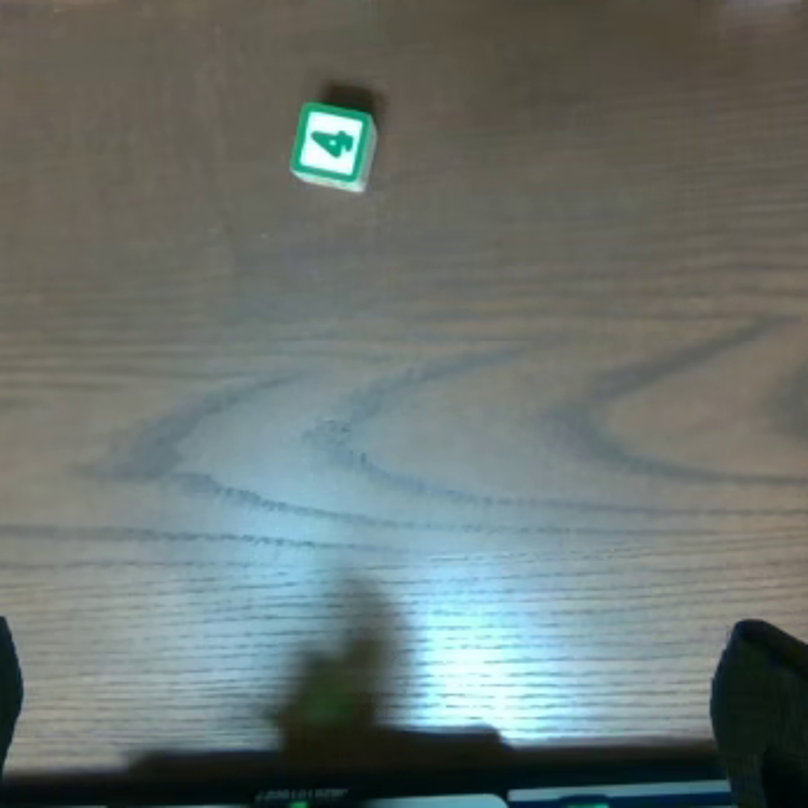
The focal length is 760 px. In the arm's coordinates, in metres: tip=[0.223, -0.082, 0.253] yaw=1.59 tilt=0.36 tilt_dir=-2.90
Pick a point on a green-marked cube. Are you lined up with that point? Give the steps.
Green-marked cube: at (339, 134)
Spot straight below the gripper: (403, 400)
Gap right in the image: about -0.027 m
Gap up in the image: about 0.116 m
Image right, in the arm's axes = (cos(yaw), sin(yaw)) = (cos(1.59), sin(1.59)) = (-0.019, 1.000)
Image up, in the arm's axes = (-sin(yaw), cos(yaw)) = (-1.000, -0.019)
Move = gap right * image right + gap up * image up = -0.027 * (-0.019, 1.000) + 0.116 * (-1.000, -0.019) = (-0.115, -0.029) m
Target = tip + move = (0.223, -0.082) + (-0.115, -0.029) = (0.108, -0.111) m
Distance to move = sqrt((-0.115)^2 + (-0.029)^2) = 0.119 m
Lined up (within 0.02 m)? 0.119 >= 0.02, so no
